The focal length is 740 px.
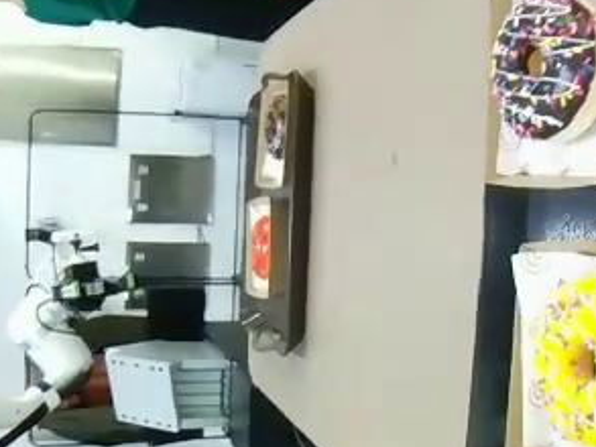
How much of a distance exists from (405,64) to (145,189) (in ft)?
12.914

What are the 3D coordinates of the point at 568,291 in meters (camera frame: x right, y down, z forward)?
(0.149, 0.035, 0.388)

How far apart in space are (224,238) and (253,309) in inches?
135.39

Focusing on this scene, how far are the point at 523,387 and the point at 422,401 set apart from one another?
21.2 centimetres

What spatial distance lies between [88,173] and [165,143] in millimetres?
511

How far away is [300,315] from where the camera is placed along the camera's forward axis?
0.969 m

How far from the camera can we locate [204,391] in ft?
7.205

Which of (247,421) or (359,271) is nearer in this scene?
(359,271)

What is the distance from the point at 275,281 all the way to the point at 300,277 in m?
0.062

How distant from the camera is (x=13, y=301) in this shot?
13.848ft

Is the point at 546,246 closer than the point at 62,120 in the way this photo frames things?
Yes

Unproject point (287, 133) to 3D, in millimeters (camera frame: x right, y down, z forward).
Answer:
(-14, -119, 964)

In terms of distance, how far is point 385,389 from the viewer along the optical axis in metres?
0.714

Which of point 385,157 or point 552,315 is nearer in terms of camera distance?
point 552,315

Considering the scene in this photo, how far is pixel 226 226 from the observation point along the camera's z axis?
4629mm

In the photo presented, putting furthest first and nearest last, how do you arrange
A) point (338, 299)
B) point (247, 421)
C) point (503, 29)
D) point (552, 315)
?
point (247, 421), point (338, 299), point (503, 29), point (552, 315)

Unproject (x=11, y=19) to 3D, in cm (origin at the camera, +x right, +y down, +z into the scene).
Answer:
(-175.0, -129.6, 421.3)

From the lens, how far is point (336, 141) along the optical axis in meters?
0.882

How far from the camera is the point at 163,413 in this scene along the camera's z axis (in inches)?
85.35

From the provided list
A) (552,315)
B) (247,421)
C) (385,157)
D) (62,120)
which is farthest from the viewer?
(62,120)

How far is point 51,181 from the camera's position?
4.316m

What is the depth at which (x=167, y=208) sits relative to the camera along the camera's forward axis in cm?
452.9

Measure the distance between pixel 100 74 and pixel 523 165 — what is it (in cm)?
425.8
